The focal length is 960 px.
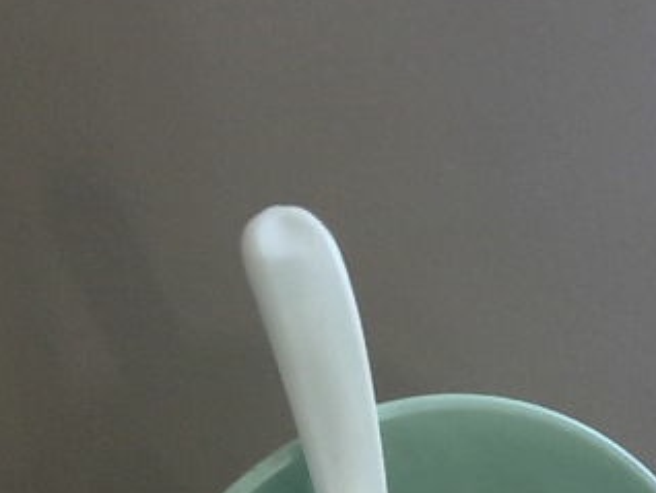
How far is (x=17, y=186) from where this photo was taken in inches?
9.39

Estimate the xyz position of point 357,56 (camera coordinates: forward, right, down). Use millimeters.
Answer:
(267, 8, -51)

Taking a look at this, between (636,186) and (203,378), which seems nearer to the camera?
(203,378)

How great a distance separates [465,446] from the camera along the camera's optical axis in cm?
21.1

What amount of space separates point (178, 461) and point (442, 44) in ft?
0.442

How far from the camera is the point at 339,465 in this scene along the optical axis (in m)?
0.193

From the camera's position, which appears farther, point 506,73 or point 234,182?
point 506,73

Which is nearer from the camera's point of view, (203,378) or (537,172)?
(203,378)

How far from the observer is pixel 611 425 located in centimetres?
26.0

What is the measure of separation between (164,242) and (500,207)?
9.2 centimetres

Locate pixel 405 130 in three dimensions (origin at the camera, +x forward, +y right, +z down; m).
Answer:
(0.266, 0.021, -0.032)

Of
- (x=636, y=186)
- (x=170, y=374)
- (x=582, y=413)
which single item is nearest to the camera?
(x=170, y=374)

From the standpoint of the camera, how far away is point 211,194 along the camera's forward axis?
249 mm

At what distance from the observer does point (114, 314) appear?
0.236m

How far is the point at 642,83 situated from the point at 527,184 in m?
0.053

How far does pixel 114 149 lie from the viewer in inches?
9.68

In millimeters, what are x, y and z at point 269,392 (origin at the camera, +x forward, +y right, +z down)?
(240, -15, 37)

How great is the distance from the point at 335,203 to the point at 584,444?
0.093 meters

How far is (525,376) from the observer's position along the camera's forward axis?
0.257m

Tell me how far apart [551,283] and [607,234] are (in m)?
0.024

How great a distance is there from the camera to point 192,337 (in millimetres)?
239

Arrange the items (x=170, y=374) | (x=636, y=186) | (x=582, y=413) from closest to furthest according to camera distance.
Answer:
(x=170, y=374) → (x=582, y=413) → (x=636, y=186)

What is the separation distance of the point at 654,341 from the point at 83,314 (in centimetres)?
15.6
